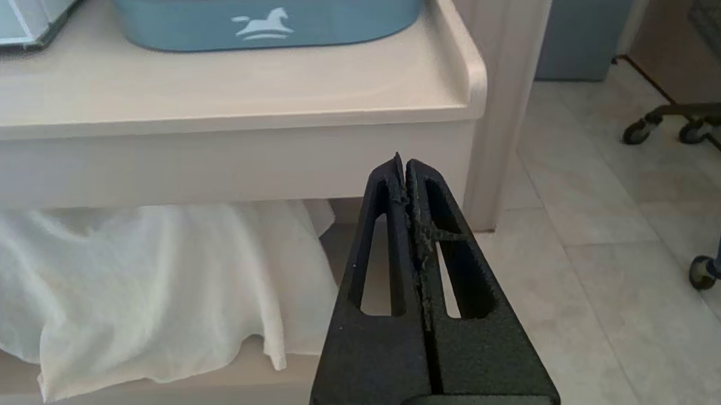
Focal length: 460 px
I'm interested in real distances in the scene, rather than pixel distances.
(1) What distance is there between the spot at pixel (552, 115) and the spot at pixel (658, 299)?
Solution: 0.838 metres
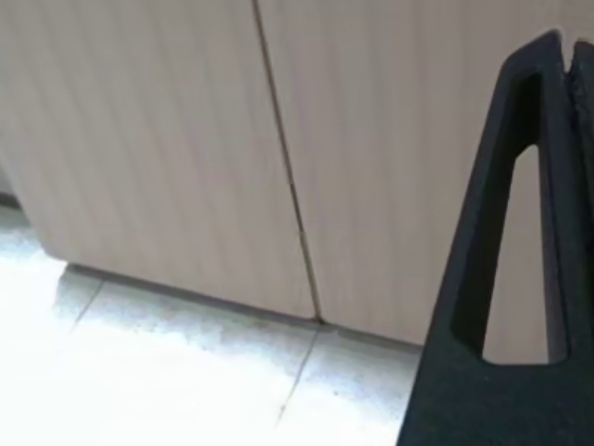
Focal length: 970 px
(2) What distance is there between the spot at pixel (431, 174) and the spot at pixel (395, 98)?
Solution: 0.104 metres
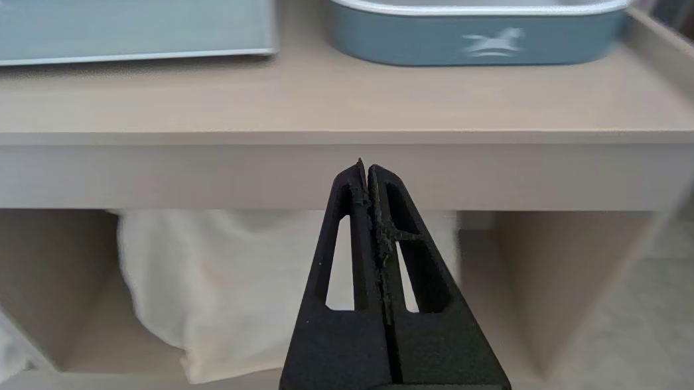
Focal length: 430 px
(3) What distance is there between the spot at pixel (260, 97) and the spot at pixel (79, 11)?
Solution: 0.196 metres
